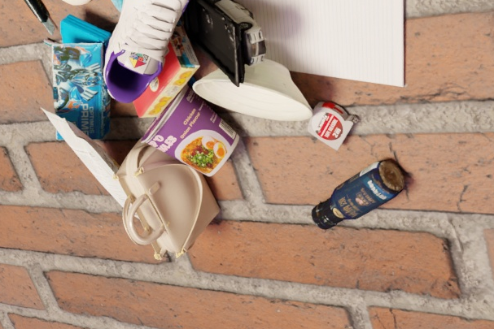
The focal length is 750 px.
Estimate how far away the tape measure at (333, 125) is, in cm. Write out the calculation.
Edge pixels: (312, 110), (349, 134)
Actual size ≈ 6.3 cm
Apparent size = √((349 - 312)² + (134 - 110)²) = 44 px
Depth = focal length × actual size / apparent size = 750 × 6.3 / 44 = 107.4 cm
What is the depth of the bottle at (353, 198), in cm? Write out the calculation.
Edge pixels: (313, 222), (403, 169)
Actual size ≈ 15.4 cm
Apparent size = √((403 - 313)² + (222 - 169)²) = 104 px
Depth = focal length × actual size / apparent size = 750 × 15.4 / 104 = 111.1 cm
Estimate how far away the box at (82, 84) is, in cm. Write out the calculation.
Edge pixels: (81, 19), (82, 130)
Actual size ≈ 19.3 cm
Apparent size = √((82 - 81)² + (130 - 19)²) = 111 px
Depth = focal length × actual size / apparent size = 750 × 19.3 / 111 = 130.4 cm
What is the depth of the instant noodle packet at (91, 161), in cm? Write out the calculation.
Edge pixels: (42, 108), (124, 206)
Actual size ≈ 22.2 cm
Apparent size = √((124 - 42)² + (206 - 108)²) = 128 px
Depth = focal length × actual size / apparent size = 750 × 22.2 / 128 = 130.1 cm
